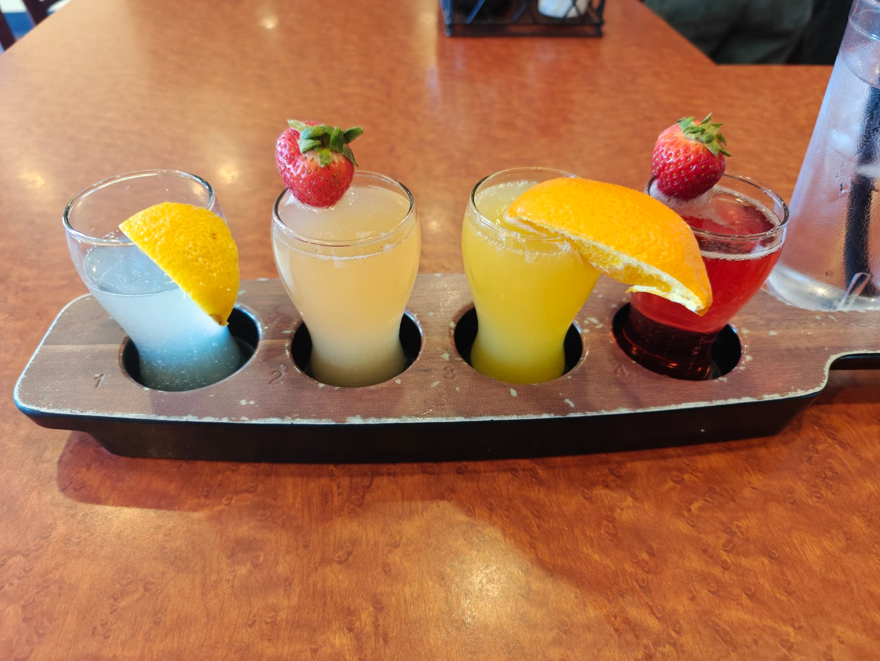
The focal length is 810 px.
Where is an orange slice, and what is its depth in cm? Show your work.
Pixel: (622, 235)
Edges: (530, 188), (710, 288)
Span in pixels = sqrt((710 - 530)**2 + (288 - 188)**2) = 206 px
True span ~ 7.8 cm
Distance = focal length * true span / span in pixels = 810 * 7.8 / 206 = 30.7 cm
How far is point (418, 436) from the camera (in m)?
0.338
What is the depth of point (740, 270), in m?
0.337
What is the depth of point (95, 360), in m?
0.355
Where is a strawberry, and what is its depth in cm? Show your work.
Pixel: (316, 161)
Edges: (302, 121), (330, 206)
Span in pixels = sqrt((330 - 302)**2 + (206 - 121)**2) = 89 px
True span ~ 3.4 cm
Distance = focal length * true span / span in pixels = 810 * 3.4 / 89 = 30.9 cm
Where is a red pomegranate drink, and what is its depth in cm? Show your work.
Pixel: (729, 270)
Edges: (654, 370), (761, 185)
Span in pixels = sqrt((761 - 654)**2 + (370 - 185)**2) = 214 px
True span ~ 9.4 cm
Distance = focal length * true span / span in pixels = 810 * 9.4 / 214 = 35.6 cm
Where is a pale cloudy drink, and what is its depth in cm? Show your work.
Pixel: (350, 276)
Edges: (353, 385), (355, 172)
Span in pixels = sqrt((355 - 353)**2 + (385 - 172)**2) = 213 px
True span ~ 9.0 cm
Distance = focal length * true span / span in pixels = 810 * 9.0 / 213 = 34.2 cm
